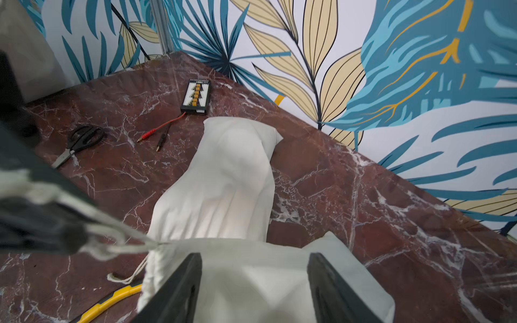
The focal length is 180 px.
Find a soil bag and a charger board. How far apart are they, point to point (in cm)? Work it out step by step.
Soil bag: pixel (229, 173), depth ≈ 29.6 cm
Charger board: pixel (197, 97), depth ≈ 51.5 cm
Offset across the image ≈ 22.3 cm
Depth offset = 51.5 - 29.6 = 21.9 cm
Total distance = √(offset across the image² + depth offset²) = √(22.3² + 21.9²) = 31.3 cm
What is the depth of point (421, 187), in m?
0.45
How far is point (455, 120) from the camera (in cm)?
34.8
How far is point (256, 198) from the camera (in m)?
0.30
